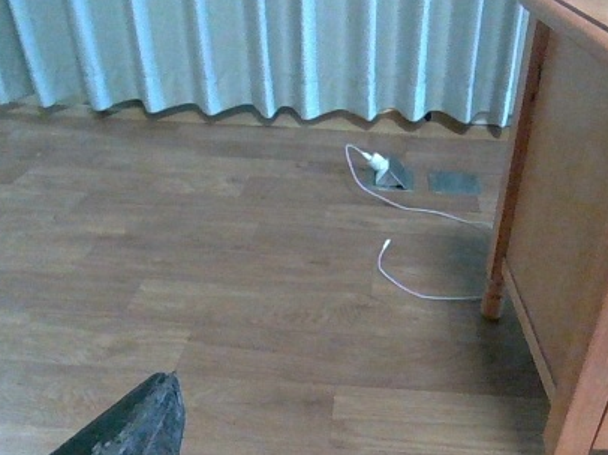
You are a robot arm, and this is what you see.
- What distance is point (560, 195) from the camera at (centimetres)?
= 63.8
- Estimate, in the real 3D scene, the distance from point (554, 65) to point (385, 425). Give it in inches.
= 19.8
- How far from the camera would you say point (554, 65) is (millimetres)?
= 688
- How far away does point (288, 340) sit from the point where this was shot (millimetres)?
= 953
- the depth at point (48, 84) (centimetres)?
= 183.5
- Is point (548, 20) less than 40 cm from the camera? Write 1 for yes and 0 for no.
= 0
